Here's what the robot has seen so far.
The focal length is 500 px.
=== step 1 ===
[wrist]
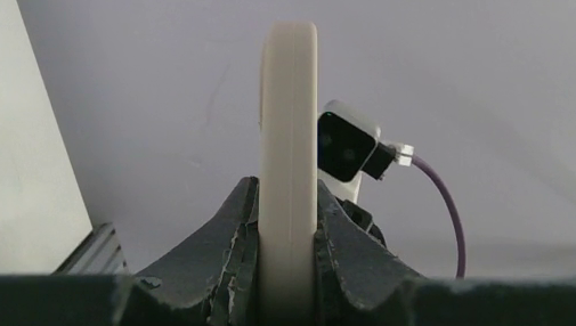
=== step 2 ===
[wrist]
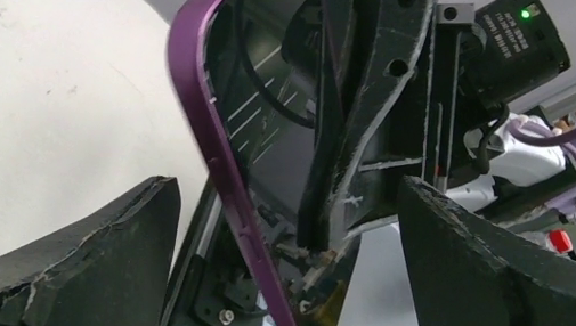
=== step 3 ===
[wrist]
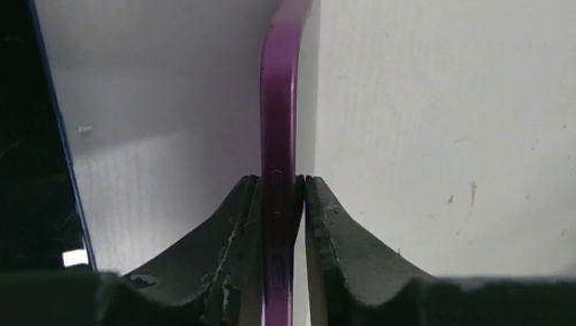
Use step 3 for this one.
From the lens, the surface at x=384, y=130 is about 208 mm away.
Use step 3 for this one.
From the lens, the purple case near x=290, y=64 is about 106 mm away.
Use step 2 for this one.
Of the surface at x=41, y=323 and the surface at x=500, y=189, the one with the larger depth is the surface at x=500, y=189.
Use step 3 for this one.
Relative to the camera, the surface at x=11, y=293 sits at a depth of 34 mm.
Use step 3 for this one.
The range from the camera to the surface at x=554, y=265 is 365 mm.
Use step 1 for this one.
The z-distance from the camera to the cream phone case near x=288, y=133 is 105 mm.
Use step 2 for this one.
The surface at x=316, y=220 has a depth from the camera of 162 mm.
